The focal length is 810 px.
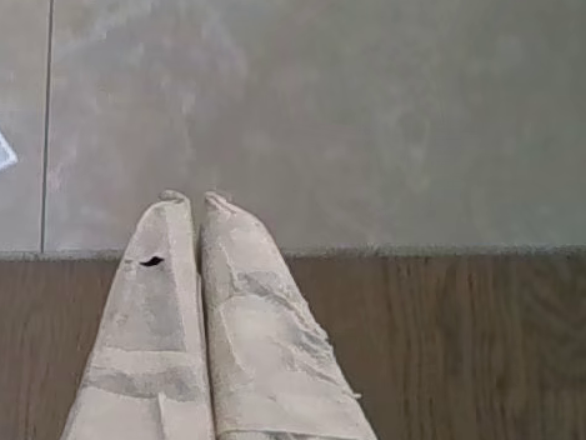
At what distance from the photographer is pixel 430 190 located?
847mm

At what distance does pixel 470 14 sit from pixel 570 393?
422mm

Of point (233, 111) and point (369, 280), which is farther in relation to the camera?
point (233, 111)

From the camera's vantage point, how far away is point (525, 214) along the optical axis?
853 mm

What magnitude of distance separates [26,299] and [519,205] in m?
0.48

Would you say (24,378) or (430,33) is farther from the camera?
(430,33)

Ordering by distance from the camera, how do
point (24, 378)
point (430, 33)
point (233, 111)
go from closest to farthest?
1. point (24, 378)
2. point (233, 111)
3. point (430, 33)

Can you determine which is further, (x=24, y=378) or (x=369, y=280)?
(x=369, y=280)

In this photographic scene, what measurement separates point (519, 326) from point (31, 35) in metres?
0.57

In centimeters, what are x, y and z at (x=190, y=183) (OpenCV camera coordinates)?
(-10.3, -3.6, 79.1)

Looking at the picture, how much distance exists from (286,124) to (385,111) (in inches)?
4.09

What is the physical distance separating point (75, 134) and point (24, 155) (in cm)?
5.7

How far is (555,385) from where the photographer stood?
779 mm

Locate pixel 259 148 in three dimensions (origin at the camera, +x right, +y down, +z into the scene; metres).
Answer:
(-0.039, -0.072, 0.832)

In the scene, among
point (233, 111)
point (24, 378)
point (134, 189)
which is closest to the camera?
point (24, 378)

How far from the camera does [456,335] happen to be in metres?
0.78

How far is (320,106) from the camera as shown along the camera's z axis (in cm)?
86.9

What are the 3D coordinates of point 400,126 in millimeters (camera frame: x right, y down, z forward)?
(101, -93, 875)

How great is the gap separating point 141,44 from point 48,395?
393 mm

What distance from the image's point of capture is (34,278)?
2.372 ft

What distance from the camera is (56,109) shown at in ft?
2.66

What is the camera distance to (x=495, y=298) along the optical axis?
806 millimetres

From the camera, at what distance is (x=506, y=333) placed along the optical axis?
79.2 centimetres
